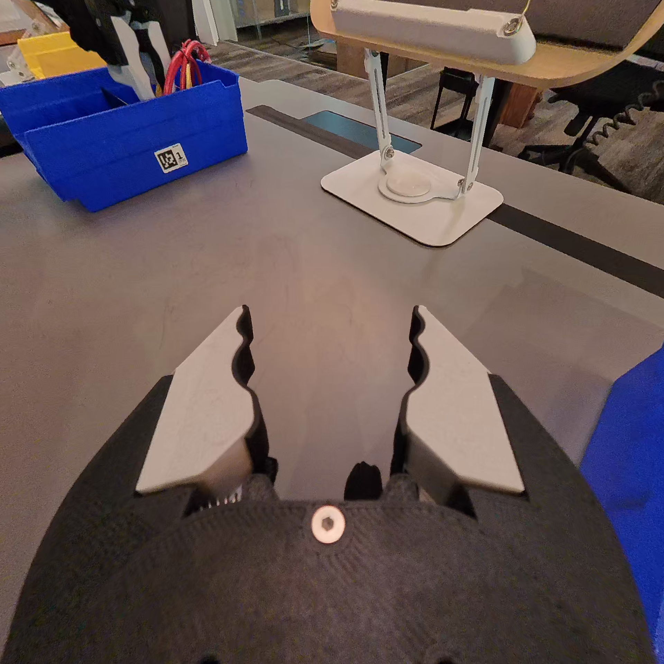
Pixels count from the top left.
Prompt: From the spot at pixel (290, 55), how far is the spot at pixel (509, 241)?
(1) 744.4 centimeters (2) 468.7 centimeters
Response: (2)

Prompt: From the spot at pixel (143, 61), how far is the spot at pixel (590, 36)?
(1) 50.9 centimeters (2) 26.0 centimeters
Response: (1)

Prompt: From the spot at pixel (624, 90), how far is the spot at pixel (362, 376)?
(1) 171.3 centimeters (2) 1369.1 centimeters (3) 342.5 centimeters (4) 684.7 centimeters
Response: (1)

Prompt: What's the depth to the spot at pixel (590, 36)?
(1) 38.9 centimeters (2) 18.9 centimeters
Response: (2)

